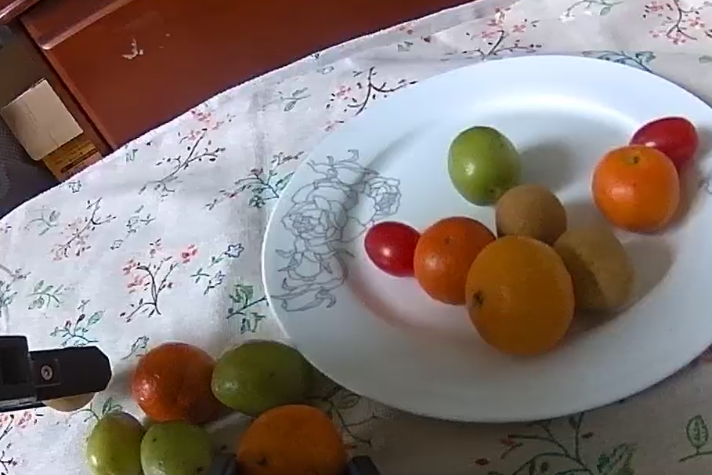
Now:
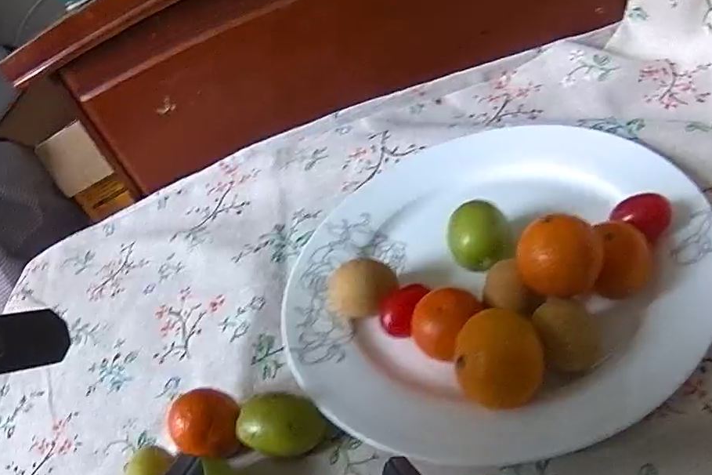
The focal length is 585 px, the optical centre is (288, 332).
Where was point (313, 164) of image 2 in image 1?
[293, 105]
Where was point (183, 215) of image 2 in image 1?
[153, 165]
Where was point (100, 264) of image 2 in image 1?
[65, 223]
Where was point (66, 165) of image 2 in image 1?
[33, 127]
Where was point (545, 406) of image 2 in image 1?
[575, 351]
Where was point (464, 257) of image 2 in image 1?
[470, 187]
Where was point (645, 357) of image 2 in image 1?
[684, 293]
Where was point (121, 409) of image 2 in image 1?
hidden
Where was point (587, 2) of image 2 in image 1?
out of view
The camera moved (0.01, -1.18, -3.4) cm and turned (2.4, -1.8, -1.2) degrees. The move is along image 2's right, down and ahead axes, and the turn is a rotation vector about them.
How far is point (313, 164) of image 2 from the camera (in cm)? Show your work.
In image 1: (293, 105)
Lens distortion: too large to triangulate
Estimated depth ≈ 36.8 cm
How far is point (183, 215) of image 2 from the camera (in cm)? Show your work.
In image 1: (153, 165)
Lens distortion: too large to triangulate
Estimated depth ≈ 41.7 cm
